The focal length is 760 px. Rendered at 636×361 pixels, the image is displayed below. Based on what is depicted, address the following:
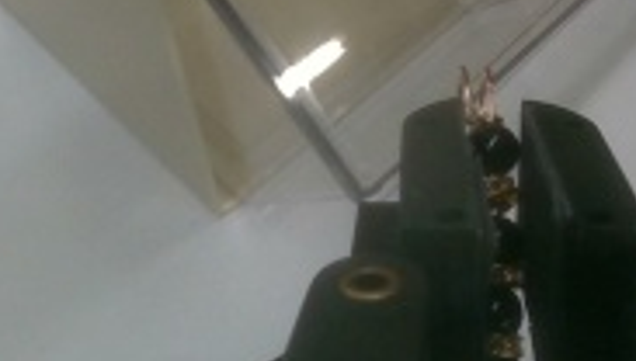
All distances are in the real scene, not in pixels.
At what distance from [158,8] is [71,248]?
100 millimetres

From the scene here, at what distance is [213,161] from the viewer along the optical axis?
250 mm

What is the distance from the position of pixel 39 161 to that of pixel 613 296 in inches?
9.00

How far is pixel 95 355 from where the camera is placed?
0.24 m

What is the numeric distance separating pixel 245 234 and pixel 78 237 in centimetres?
5.3

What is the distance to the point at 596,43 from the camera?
12.60 inches

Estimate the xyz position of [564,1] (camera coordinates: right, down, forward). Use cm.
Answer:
(7.7, -5.6, 22.4)

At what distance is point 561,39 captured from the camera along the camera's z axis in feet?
1.04

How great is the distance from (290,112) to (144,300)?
100 millimetres

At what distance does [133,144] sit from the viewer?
0.27 meters

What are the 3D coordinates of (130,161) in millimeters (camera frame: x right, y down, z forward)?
(-63, -7, 271)

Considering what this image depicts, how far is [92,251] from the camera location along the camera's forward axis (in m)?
0.26

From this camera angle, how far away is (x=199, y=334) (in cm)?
24.9

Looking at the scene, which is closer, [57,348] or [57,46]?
[57,348]

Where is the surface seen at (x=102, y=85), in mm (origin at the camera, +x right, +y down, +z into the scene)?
(-71, -33, 263)

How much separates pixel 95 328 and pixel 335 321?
0.20 meters

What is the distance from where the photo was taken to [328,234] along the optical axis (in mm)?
268

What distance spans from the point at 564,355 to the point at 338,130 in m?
0.12

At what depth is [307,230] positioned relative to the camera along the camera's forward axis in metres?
0.27
